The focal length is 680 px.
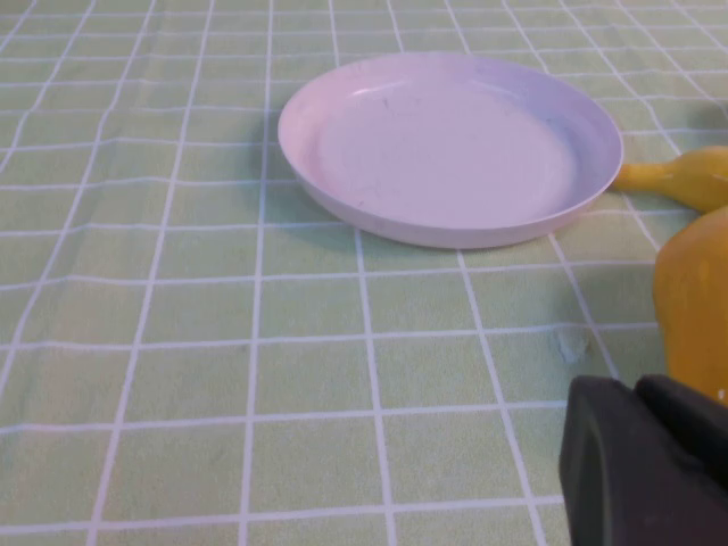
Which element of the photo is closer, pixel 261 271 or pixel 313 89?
pixel 261 271

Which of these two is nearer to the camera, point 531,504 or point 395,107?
point 531,504

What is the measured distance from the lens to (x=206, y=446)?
0.252 meters

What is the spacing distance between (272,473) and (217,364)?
0.057m

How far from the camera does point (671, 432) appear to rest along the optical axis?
0.091m

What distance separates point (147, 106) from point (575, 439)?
0.398 meters

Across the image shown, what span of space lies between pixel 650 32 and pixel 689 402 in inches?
20.16

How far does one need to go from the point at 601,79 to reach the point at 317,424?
342mm

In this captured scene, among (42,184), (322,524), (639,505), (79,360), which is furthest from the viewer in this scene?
(42,184)

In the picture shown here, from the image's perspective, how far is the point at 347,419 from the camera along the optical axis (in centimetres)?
26.1

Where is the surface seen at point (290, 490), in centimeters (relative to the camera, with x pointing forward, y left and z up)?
(23.9, 2.4, -7.2)

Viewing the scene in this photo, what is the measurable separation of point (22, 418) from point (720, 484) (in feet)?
0.817

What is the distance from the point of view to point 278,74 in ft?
1.568

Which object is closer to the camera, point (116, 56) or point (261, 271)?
point (261, 271)

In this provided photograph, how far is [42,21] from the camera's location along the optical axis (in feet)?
1.779

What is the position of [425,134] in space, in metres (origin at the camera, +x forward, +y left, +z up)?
(0.413, -0.040, 0.089)

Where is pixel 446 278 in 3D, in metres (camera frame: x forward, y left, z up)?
(0.322, -0.041, 0.002)

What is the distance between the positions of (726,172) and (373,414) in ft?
0.717

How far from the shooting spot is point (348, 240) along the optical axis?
34.2 centimetres

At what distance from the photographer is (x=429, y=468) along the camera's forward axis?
246 mm

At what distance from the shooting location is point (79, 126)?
1.379ft

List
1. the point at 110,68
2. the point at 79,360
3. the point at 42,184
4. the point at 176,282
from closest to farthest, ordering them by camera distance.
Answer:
1. the point at 79,360
2. the point at 176,282
3. the point at 42,184
4. the point at 110,68

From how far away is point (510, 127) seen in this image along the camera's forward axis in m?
0.418
